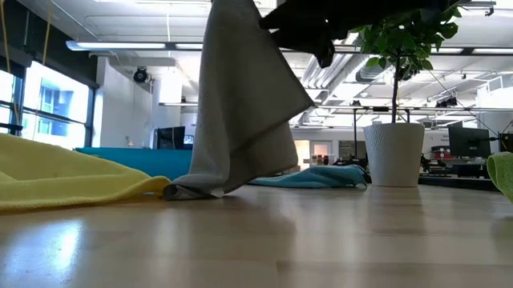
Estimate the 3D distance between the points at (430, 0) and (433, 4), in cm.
0.6
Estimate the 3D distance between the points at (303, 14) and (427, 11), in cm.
15.9
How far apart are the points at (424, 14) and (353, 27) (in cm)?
9.2
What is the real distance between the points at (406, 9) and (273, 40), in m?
0.163
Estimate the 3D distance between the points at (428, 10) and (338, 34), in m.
0.108
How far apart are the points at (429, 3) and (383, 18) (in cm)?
5.3
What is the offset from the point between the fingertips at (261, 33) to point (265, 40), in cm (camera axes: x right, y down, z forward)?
0.6, 0.4, 1.3
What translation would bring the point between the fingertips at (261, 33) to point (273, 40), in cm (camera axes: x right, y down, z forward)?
1.6, 0.5, 1.1
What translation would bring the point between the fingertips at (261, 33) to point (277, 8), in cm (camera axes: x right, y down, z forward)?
1.8, -1.9, -2.4
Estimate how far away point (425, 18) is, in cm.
32.7
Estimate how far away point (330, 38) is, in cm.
37.7
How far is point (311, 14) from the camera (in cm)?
28.6
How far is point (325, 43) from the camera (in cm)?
38.3
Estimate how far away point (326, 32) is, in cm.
34.5
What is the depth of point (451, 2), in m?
0.332
